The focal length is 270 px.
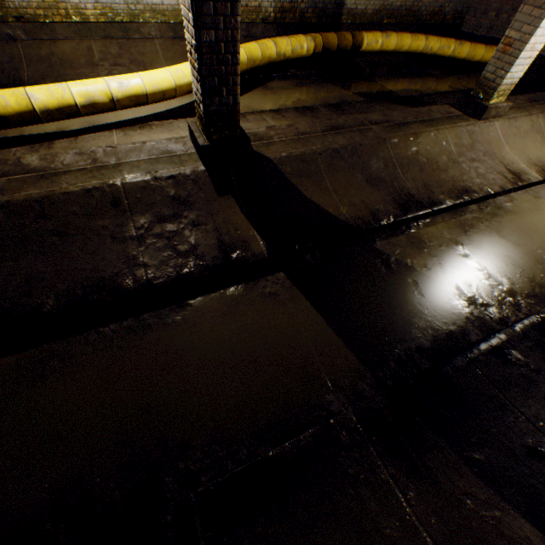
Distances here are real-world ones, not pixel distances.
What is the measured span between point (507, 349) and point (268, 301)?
232 centimetres

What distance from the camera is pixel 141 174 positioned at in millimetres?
3127

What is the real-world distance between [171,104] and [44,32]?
2.88 metres

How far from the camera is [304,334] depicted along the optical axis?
2.64 meters

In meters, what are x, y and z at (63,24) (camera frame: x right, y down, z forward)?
(-4.09, -4.86, 5.33)

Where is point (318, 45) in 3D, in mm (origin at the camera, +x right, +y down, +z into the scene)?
(1097, -5364, 6441)

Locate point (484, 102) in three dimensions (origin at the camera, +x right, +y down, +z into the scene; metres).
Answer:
(3.75, -3.00, 4.81)

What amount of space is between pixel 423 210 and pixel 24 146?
5.63 m

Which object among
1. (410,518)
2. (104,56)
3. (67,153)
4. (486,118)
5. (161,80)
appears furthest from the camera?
(104,56)

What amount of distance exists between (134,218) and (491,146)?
5877mm

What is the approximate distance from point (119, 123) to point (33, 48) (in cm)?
273

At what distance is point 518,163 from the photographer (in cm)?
474

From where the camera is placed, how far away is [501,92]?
15.4 feet

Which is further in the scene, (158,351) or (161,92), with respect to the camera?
(161,92)

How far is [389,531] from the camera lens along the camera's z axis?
5.54ft

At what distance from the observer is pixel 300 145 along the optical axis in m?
3.83

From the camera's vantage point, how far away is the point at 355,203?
367cm

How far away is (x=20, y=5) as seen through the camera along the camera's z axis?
16.5 feet

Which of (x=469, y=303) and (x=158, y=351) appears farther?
(x=469, y=303)

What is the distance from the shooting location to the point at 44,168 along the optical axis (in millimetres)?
3039

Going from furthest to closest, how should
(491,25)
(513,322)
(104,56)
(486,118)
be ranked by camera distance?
1. (491,25)
2. (104,56)
3. (486,118)
4. (513,322)

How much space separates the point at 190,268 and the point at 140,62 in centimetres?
565

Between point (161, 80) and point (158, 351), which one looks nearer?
point (158, 351)
